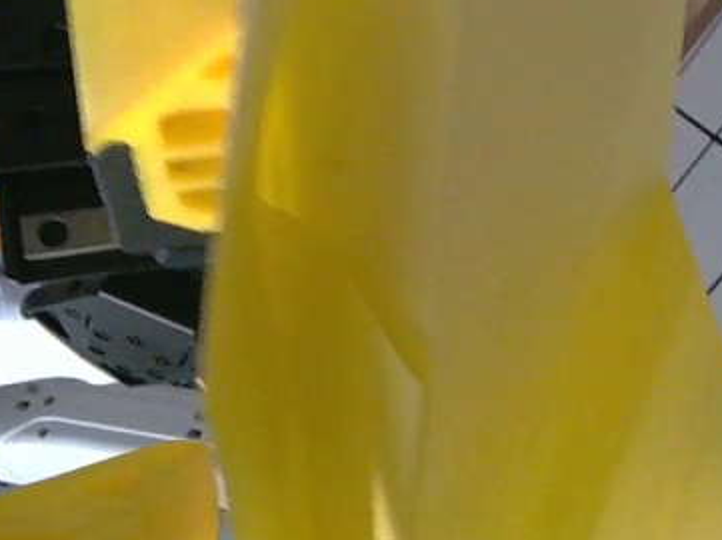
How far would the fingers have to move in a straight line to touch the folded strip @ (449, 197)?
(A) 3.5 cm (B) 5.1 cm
A
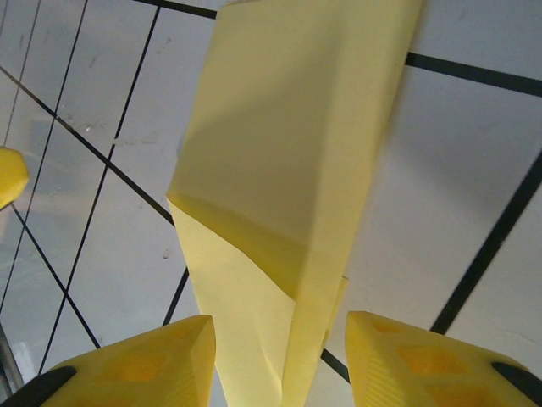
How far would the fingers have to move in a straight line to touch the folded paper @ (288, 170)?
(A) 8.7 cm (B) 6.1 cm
B
